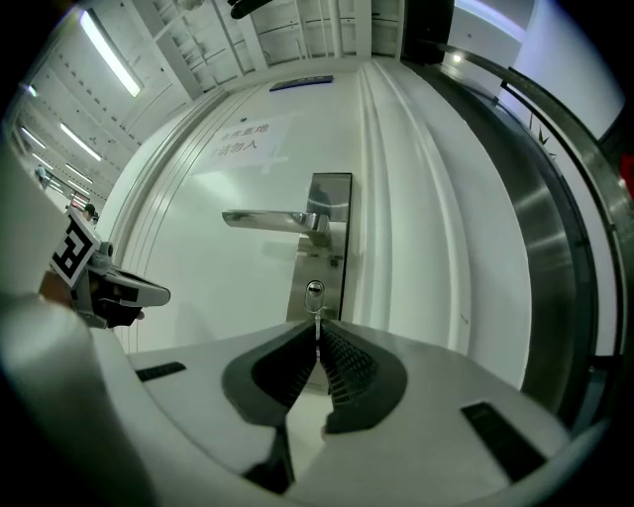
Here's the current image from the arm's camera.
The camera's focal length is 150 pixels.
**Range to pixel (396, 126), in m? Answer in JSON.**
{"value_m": 0.210}

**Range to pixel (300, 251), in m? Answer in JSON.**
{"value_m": 0.206}

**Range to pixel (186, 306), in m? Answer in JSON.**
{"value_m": 0.216}

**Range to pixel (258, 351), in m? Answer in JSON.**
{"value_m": 0.063}

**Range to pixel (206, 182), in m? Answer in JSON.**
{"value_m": 0.311}

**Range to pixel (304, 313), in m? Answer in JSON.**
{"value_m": 0.181}

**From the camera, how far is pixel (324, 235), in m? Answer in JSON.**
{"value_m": 0.163}

